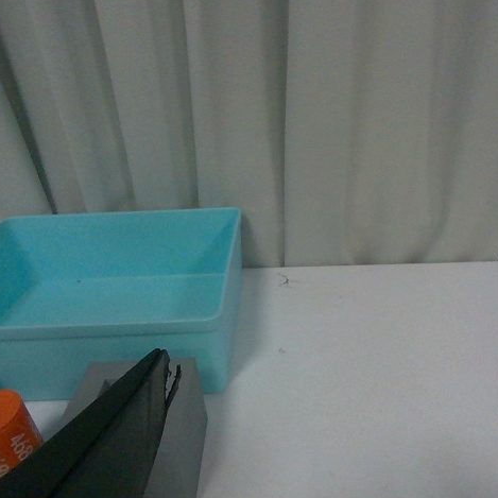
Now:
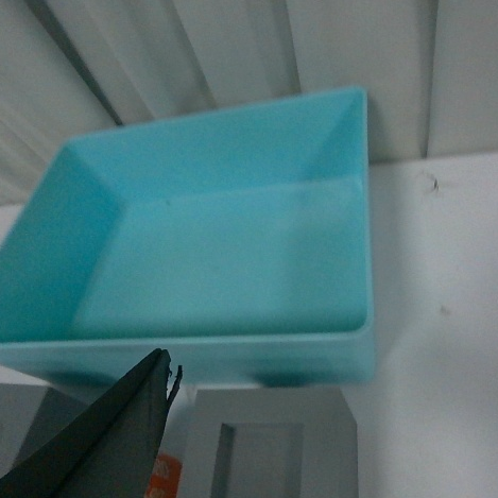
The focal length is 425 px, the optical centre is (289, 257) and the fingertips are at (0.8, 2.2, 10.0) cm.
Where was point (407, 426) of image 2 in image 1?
[244, 418]
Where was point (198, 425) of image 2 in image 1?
[85, 380]
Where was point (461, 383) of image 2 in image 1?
[287, 393]
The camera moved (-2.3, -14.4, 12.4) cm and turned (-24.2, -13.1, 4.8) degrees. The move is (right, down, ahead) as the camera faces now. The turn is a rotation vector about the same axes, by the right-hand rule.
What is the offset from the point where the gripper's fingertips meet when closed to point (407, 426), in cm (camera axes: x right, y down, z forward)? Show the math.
Same point in image 1: (244, 418)
Lens distortion: small
Corrected for the turn = (244, 418) rotated by (24.2, 13.1, -4.8) degrees = (348, 230)
Parallax in y = 230 − 426 = -196 px
Pixels from centre = 230 − 257 = -27 px
Depth = (focal length × move down − pixels from centre × move ahead) ÷ parallax = (425 × (-14.4) − (-27) × 12.4) ÷ (-196) = (-6120 − (-334.8)) ÷ (-196) = -5785.2 ÷ (-196) = 29.5 cm
Right of the camera = (x − centre x) × depth ÷ focal length = (407 − 289) × 29.5 ÷ 425 = 8.2 cm
Down from the camera = (y − centre y) × depth ÷ focal length = (426 − 257) × 29.5 ÷ 425 = 11.7 cm
Offset = (right, down, depth) − fingertips = (8.2, 11.7, 29.5) − (0.8, 2.2, 10.0) = (7.4, 9.5, 19.5) cm
Between the fingers? no
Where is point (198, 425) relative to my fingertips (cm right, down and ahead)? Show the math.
Same point in image 1: (85, 380)
Lens distortion: small
Corrected for the turn = (85, 380) rotated by (24.2, 13.1, -4.8) degrees = (203, 205)
Parallax in y = 205 − 425 = -220 px
Pixels from centre = 205 − 257 = -52 px
Depth = (focal length × move down − pixels from centre × move ahead) ÷ parallax = (425 × (-14.4) − (-52) × 12.4) ÷ (-220) = (-6120 − (-644.8)) ÷ (-220) = -5475.2 ÷ (-220) = 24.9 cm
Right of the camera = (x − centre x) × depth ÷ focal length = (198 − 289) × 24.9 ÷ 425 = -5.3 cm
Down from the camera = (y − centre y) × depth ÷ focal length = (425 − 257) × 24.9 ÷ 425 = 9.8 cm
Offset = (right, down, depth) − fingertips = (-5.3, 9.8, 24.9) − (0.8, 2.2, 10.0) = (-6.1, 7.6, 14.9) cm
Between the fingers? no
